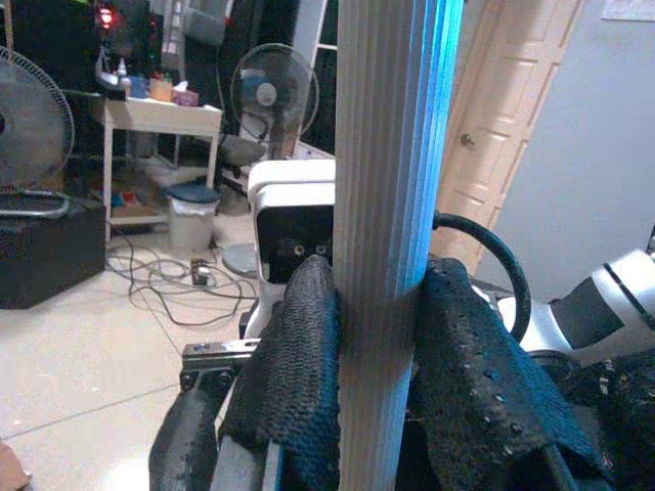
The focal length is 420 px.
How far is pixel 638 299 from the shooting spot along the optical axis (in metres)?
0.282

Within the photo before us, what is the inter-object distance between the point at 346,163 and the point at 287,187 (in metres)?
0.085

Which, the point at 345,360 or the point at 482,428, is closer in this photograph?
the point at 482,428

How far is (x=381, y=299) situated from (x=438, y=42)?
0.049 metres

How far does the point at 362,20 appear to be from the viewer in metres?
0.065

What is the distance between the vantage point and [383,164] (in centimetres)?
7.4

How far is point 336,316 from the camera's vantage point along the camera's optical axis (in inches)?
3.15

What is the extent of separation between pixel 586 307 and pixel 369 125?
30.3 centimetres

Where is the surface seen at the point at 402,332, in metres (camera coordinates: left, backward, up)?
(-0.016, -0.091, -0.019)

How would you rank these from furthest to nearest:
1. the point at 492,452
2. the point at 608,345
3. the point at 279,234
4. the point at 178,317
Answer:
the point at 178,317, the point at 608,345, the point at 279,234, the point at 492,452

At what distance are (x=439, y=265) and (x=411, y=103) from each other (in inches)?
1.37

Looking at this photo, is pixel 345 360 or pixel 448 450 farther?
pixel 345 360

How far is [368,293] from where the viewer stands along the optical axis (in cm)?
8.6

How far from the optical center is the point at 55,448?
37.16 inches

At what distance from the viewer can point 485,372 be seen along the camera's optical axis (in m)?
0.061

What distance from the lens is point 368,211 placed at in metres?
0.079

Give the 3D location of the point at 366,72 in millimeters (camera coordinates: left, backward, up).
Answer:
(-6, -69, 29)

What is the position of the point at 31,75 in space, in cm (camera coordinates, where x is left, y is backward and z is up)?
(85.6, -118.5, 49.4)

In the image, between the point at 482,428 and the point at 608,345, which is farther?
the point at 608,345

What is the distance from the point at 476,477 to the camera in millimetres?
57

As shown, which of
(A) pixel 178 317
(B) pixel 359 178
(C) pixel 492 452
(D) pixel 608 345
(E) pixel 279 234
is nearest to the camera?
(C) pixel 492 452

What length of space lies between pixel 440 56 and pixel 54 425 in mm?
1221

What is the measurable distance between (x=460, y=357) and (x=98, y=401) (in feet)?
3.996
